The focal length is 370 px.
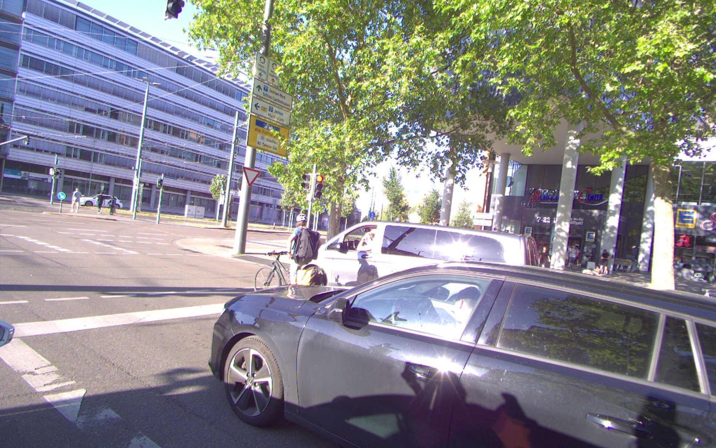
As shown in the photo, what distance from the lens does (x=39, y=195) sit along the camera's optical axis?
49.7 m

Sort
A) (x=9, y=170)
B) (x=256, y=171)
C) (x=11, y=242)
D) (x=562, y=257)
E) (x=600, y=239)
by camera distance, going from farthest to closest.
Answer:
(x=9, y=170) → (x=600, y=239) → (x=562, y=257) → (x=256, y=171) → (x=11, y=242)

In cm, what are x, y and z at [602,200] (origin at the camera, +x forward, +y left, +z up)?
(3091, -2037, 272)

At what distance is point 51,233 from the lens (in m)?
13.8

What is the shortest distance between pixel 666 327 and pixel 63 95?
2556 inches

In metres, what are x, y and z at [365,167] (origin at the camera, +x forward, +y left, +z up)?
(15.97, -0.24, 2.78)

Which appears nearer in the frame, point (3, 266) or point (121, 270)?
point (3, 266)

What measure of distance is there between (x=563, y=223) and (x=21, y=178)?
62.8 m

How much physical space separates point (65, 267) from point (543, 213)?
3500cm

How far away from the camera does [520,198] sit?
3844 cm

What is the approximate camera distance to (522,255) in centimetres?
610

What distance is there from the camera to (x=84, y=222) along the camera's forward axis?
20.4 meters

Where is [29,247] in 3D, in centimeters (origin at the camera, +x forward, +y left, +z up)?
(999, 895, -35)

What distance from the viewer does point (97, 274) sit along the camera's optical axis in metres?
7.56

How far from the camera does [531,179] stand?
38091 mm

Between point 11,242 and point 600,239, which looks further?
point 600,239

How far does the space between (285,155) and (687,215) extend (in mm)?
34502

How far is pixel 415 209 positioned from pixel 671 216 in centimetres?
3571

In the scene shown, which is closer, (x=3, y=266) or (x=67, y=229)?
(x=3, y=266)

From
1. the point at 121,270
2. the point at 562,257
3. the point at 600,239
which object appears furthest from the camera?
the point at 600,239

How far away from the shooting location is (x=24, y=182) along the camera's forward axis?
48.5m

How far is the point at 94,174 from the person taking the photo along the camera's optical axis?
52.4 metres

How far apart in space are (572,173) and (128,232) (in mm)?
25297
